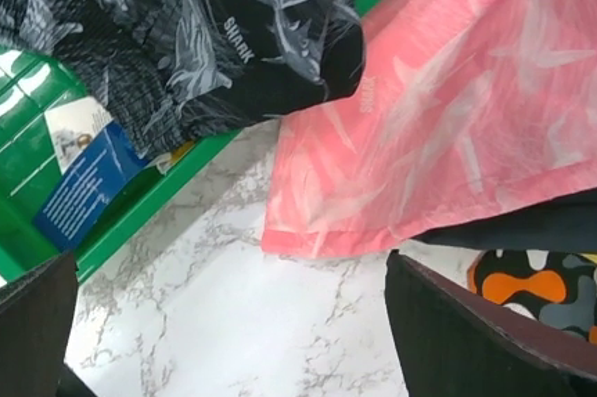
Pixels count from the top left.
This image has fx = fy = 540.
- For someone facing the lens head-on, which arm, left or right, would have to reach across their body to touch the blue paper tag near (x=105, y=166)?
- Left.
- Once the photo is flipped left to right, which side of the frame holds the blue paper tag near (x=105, y=166), left or right?
- Right.
